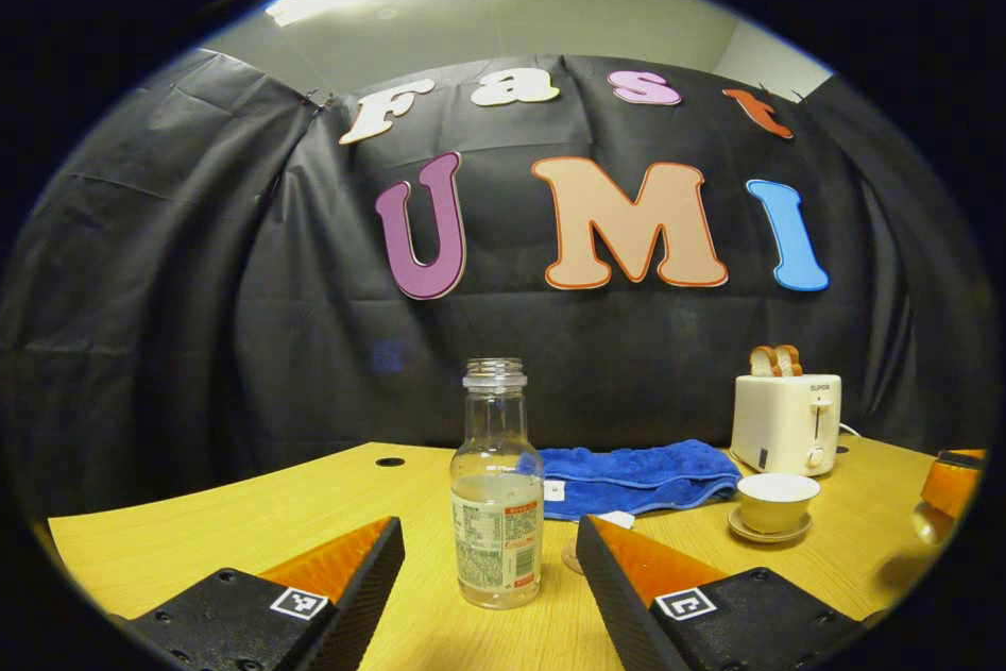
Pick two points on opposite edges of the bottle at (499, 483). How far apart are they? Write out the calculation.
Physical span ≈ 5.7 cm
Edge pixels: (451, 485), (543, 482)
Span in the image = sqrt((543 - 451)^2 + (485 - 482)^2) = 92 px
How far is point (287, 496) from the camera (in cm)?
39.6
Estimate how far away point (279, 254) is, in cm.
74.9
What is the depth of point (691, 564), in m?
0.089
